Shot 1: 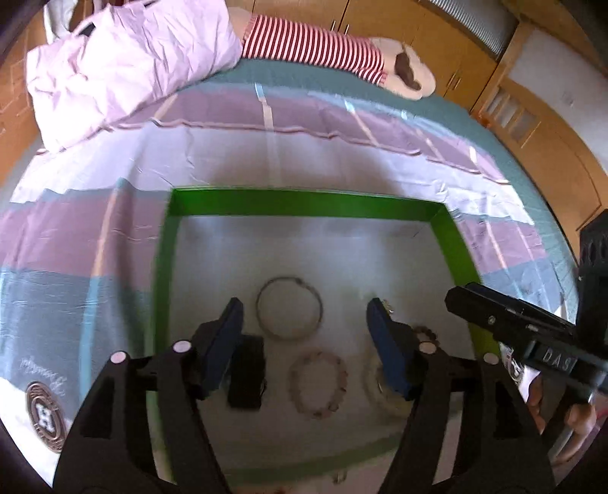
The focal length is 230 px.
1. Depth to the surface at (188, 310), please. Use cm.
Somewhere near 18 cm.
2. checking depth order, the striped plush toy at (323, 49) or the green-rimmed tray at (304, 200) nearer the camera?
The green-rimmed tray is closer.
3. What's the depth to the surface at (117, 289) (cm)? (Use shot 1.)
Its depth is about 16 cm.
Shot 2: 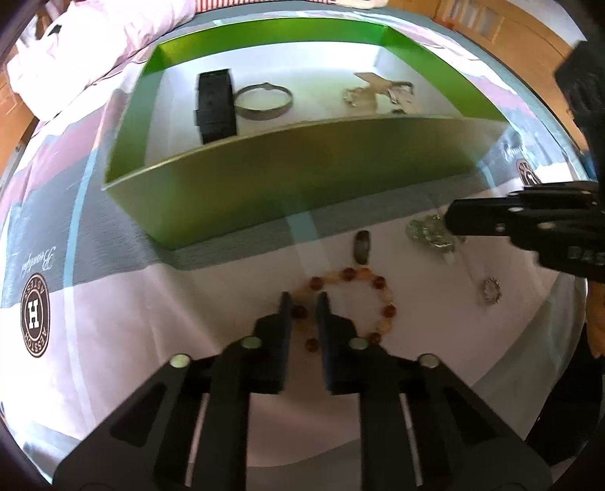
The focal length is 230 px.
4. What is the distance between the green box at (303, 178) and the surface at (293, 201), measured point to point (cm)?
About 2 cm.
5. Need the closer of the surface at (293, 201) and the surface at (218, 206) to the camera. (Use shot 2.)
The surface at (218, 206) is closer to the camera.
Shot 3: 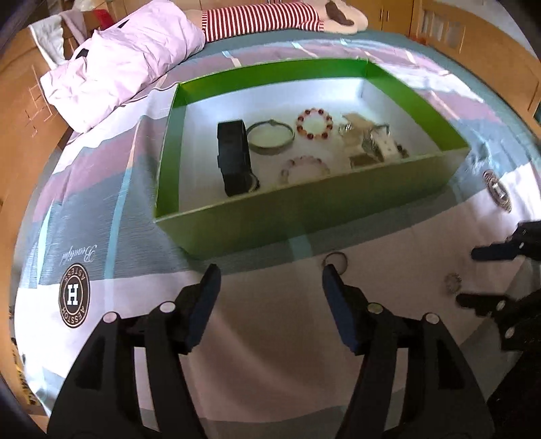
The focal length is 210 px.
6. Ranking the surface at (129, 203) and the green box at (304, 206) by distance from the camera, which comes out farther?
It's the surface at (129, 203).
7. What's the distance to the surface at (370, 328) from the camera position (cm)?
The depth is 6 cm.
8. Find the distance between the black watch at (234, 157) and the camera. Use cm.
Close to 15 cm.
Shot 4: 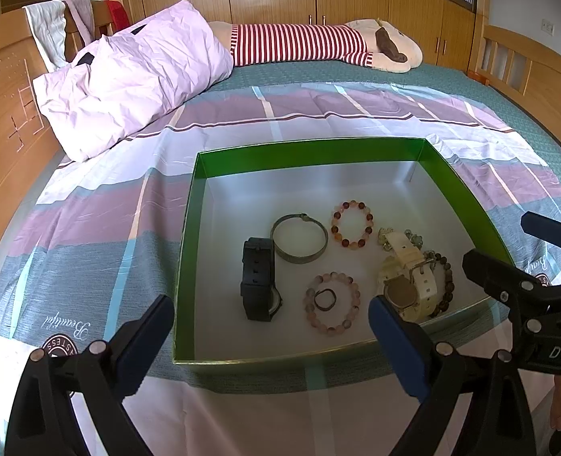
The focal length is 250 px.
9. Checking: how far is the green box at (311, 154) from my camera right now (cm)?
Around 26 cm.
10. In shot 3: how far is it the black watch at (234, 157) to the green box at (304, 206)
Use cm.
Roughly 6 cm in a straight line.
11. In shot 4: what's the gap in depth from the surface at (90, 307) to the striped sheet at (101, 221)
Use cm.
Looks like 8 cm.
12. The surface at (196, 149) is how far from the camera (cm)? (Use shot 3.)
23 cm, roughly.
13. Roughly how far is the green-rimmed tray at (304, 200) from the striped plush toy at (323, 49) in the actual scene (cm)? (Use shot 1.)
I get 75 cm.
